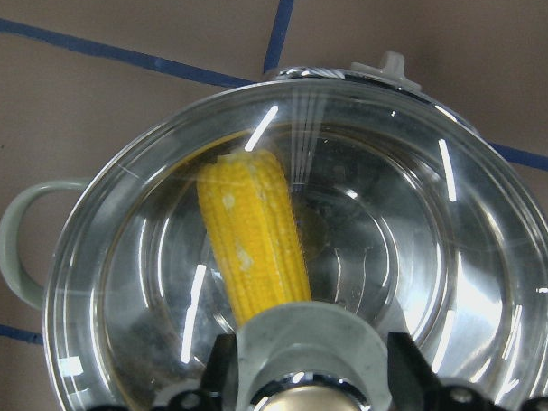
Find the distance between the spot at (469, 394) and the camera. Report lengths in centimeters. 10.8 centimeters.
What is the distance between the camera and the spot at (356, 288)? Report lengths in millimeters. 302 millimeters.
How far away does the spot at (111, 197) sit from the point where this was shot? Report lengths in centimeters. 19.5 centimeters.
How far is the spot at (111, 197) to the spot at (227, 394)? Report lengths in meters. 0.108 meters.
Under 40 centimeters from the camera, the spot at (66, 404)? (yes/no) Yes.
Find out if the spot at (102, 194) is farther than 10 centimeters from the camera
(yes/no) Yes.
